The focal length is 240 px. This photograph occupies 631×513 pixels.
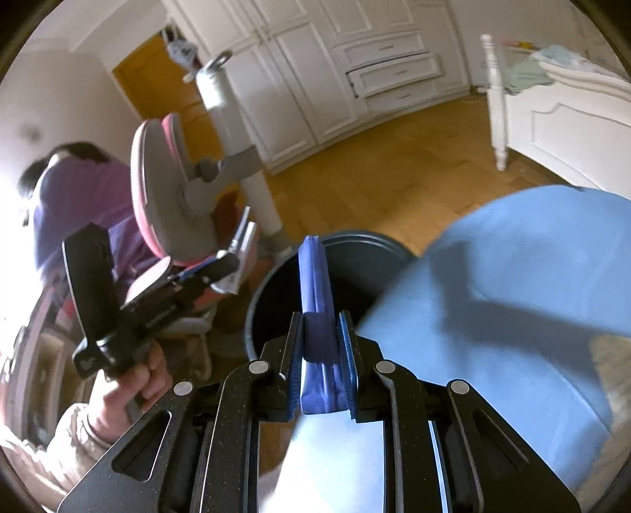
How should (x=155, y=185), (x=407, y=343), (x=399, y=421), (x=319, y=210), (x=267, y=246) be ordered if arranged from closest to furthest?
(x=399, y=421), (x=407, y=343), (x=155, y=185), (x=267, y=246), (x=319, y=210)

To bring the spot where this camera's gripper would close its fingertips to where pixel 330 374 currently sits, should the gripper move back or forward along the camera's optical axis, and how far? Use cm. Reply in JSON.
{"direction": "back", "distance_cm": 2.7}

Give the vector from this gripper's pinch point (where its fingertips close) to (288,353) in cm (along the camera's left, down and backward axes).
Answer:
(1.2, -0.3, 4.1)

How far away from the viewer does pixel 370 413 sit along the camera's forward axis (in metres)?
0.065

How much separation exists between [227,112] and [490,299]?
63.6 cm

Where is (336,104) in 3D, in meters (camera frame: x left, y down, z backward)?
(-0.156, -1.195, -1.552)

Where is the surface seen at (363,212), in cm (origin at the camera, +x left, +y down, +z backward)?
(-22.1, -24.3, -111.5)

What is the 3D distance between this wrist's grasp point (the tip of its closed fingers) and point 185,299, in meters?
0.094

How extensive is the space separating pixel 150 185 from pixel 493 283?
55.6 cm

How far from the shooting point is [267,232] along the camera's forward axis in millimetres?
742

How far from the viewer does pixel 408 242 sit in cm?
89.3

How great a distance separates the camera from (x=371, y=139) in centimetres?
159.7

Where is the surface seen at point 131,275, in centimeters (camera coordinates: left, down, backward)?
(47.6, 3.0, -50.2)

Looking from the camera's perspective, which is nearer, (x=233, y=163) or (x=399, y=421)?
(x=399, y=421)

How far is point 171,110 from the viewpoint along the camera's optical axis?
191.2 cm

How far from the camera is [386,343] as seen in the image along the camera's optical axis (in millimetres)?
164

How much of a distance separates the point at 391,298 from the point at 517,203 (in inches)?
6.74

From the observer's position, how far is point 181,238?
505 millimetres

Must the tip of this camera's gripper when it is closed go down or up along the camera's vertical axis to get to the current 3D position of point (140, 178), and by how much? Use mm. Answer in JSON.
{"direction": "up", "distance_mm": 206}

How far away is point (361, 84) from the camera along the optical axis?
57.84 inches

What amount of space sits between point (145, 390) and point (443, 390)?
0.209m

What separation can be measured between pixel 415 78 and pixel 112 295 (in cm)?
229.7

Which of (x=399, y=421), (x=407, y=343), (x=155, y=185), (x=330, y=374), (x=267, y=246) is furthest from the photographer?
(x=267, y=246)

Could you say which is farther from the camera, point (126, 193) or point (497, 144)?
point (497, 144)

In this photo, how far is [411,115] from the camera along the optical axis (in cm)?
165.9

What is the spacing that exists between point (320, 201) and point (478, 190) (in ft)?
2.715

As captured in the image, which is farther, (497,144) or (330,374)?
(497,144)
